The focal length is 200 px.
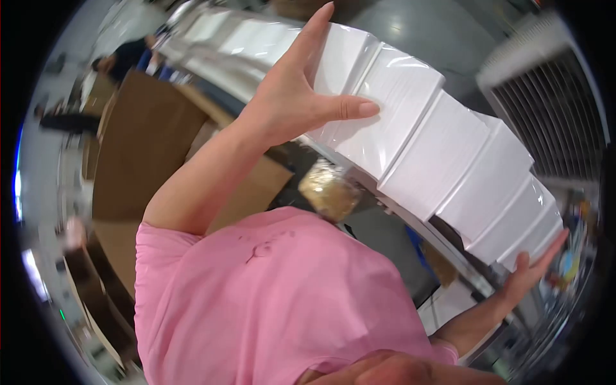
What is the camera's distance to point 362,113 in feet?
0.507

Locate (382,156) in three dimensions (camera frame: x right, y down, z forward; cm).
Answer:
(6.0, -3.3, 16.9)

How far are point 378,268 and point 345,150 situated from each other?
0.172 metres

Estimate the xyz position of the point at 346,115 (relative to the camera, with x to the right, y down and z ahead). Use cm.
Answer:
(2.5, -6.5, 15.6)

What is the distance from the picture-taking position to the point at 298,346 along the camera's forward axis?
0.404 feet

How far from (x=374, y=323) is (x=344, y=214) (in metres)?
0.307

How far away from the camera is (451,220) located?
173mm

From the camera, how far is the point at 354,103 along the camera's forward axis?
15.1cm

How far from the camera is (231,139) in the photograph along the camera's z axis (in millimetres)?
152

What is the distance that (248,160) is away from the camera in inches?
6.31

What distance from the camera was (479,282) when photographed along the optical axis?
16.77 inches

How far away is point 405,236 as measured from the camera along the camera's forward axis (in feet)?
3.670

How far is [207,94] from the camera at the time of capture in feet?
1.511

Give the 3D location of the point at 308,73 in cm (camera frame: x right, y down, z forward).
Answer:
(-0.7, -11.5, 16.5)
